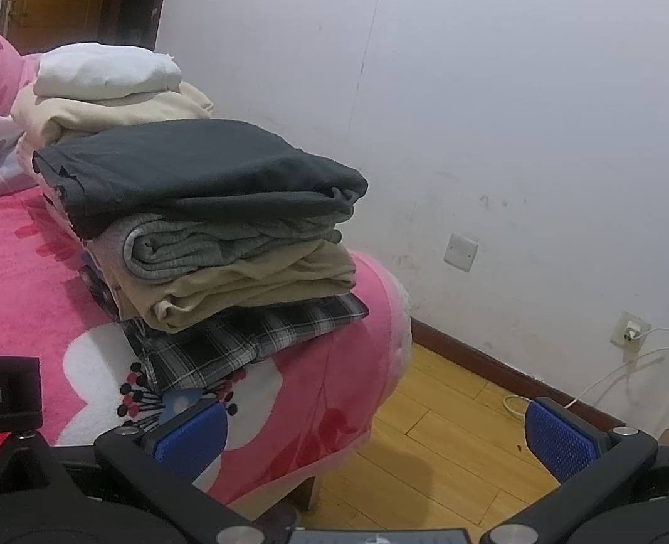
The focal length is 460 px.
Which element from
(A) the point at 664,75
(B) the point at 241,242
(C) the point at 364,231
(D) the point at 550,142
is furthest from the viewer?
(C) the point at 364,231

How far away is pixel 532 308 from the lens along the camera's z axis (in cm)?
111.3

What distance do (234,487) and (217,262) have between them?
0.255 m

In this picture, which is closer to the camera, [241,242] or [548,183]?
[241,242]

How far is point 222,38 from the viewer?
1.529 meters

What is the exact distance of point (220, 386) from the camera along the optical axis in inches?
15.51

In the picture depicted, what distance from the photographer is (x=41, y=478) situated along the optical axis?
68 millimetres

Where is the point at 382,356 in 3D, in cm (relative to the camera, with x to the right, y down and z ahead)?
(5.6, 10.0, 55.0)

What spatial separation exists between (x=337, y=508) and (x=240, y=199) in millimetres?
677

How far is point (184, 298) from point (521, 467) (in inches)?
36.05

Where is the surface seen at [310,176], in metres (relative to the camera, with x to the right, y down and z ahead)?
(-0.021, -0.078, 0.381)

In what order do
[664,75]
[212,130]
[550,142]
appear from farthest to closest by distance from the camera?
[550,142], [664,75], [212,130]

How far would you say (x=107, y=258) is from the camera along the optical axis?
30.3cm

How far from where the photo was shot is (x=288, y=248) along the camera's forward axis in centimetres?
39.2

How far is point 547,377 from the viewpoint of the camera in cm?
112.5

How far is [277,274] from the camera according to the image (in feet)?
1.277

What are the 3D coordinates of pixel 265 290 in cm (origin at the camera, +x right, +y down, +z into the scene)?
(-5.7, 1.5, 38.9)

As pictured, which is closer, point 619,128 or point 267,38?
point 619,128

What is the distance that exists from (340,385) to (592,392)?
86.5 centimetres

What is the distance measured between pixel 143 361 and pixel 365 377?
0.275 meters

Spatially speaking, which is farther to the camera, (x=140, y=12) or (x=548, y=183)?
(x=140, y=12)

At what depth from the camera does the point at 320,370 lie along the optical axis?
48.3cm

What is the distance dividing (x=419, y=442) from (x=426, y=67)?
92.3cm
